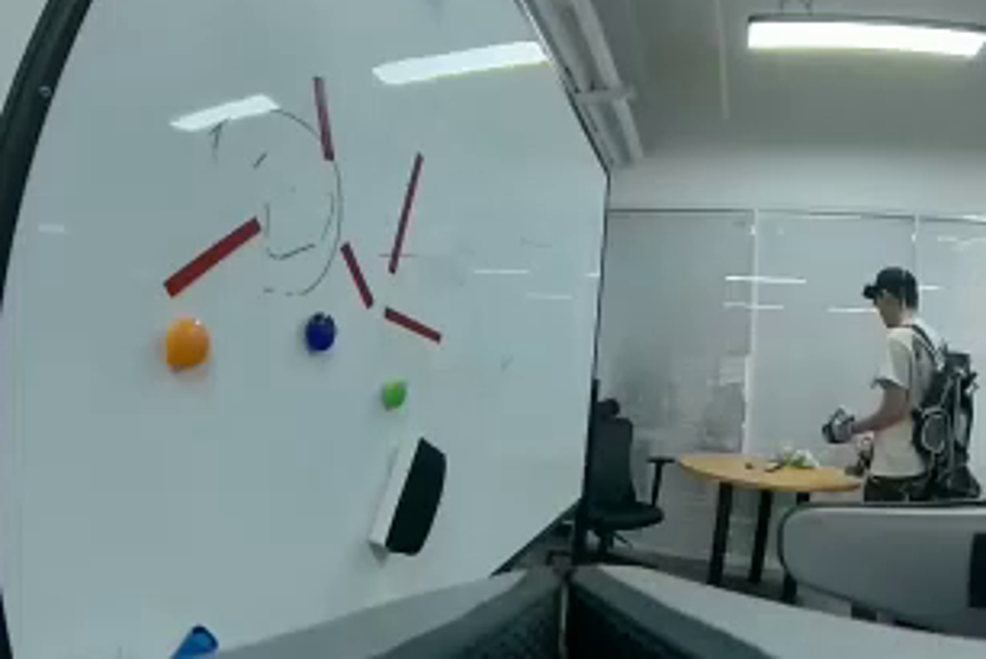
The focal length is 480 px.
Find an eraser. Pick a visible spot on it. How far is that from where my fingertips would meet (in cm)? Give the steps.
Where the fingertips would meet: pixel (588, 556), depth ≈ 11.0 cm
Eraser: pixel (412, 499), depth ≈ 44.5 cm
Ahead = object depth − fingertip depth = 44.5 − 11.0 = 33.5 cm
Right of the fingertips ≈ -14.5 cm
Down from the fingertips ≈ 10.8 cm
Distance = √(ahead² + right² + down²) = √(33.5² + (-14.5)² + 10.8²) = 38.1 cm
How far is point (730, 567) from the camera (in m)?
2.802
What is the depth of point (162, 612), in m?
0.225
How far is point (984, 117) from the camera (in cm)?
269.1
